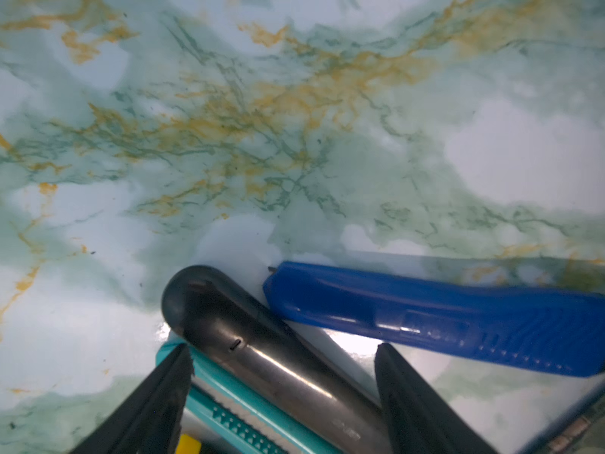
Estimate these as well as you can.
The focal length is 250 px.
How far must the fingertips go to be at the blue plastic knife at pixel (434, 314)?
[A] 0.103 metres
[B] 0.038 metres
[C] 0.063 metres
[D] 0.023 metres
[C] 0.063 metres
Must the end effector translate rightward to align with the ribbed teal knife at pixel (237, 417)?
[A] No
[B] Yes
[A] No
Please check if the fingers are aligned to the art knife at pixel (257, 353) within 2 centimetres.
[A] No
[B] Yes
[B] Yes
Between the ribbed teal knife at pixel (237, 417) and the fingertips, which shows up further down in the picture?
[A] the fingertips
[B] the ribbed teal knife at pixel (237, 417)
[B] the ribbed teal knife at pixel (237, 417)
